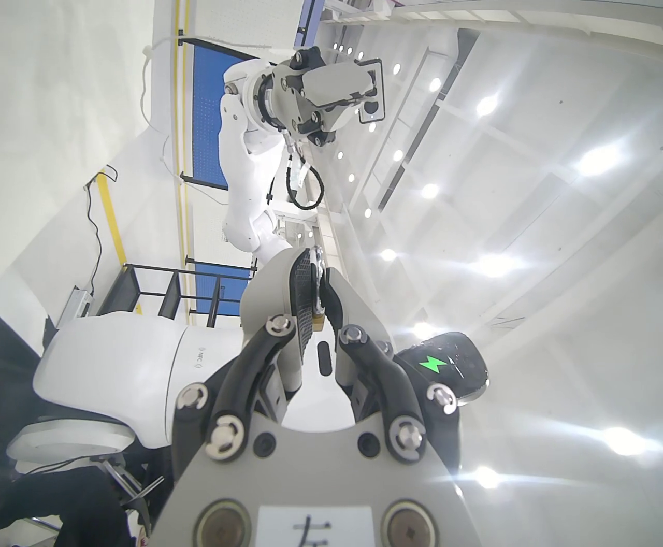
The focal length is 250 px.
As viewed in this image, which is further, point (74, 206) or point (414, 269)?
point (414, 269)

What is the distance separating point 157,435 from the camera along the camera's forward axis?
1.300 feet

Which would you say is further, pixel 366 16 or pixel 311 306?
pixel 366 16

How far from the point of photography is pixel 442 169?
14.765ft

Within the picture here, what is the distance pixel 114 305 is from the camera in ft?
5.842

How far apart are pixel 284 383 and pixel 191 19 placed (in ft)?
10.441

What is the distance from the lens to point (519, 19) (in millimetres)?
3019

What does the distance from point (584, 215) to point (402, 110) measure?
4.158 meters

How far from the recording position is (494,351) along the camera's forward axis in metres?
3.529

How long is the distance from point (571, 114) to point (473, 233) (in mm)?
1888

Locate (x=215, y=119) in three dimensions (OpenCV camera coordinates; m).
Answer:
(-1.157, -1.672, 2.625)

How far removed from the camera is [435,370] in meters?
0.583

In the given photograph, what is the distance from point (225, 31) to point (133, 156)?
1442 millimetres

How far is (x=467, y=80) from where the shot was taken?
4038 mm

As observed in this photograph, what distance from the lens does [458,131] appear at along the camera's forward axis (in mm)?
4235

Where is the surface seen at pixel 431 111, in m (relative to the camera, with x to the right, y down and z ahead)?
(2.182, -3.241, 4.830)

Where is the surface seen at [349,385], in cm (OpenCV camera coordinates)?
(1.0, 4.2, 9.2)

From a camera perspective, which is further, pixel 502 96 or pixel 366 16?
pixel 366 16

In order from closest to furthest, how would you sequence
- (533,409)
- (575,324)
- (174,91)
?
(174,91) < (575,324) < (533,409)

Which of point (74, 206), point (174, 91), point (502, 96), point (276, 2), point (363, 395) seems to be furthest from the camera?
point (502, 96)

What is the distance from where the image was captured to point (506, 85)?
348.3 cm

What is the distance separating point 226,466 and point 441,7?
620.4 cm

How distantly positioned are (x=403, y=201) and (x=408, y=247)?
1.014m
